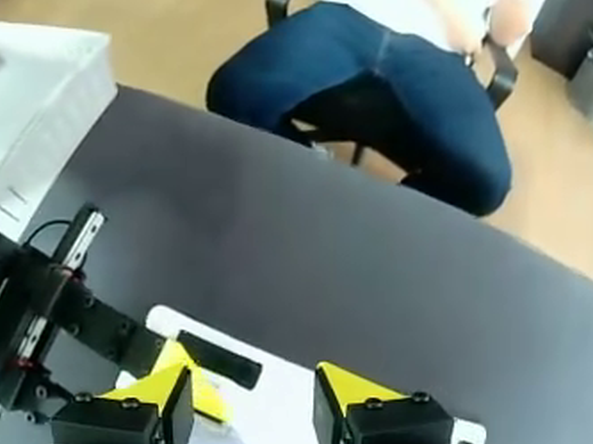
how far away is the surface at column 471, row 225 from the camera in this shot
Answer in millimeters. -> 331mm.
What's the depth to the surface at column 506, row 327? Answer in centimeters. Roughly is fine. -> 29cm.
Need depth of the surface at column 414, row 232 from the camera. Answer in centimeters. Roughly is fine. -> 33cm.
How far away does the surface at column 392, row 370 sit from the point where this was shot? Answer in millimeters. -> 278mm.
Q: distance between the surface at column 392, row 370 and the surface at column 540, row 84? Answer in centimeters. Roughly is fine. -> 181cm.
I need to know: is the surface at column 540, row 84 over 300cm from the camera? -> No.
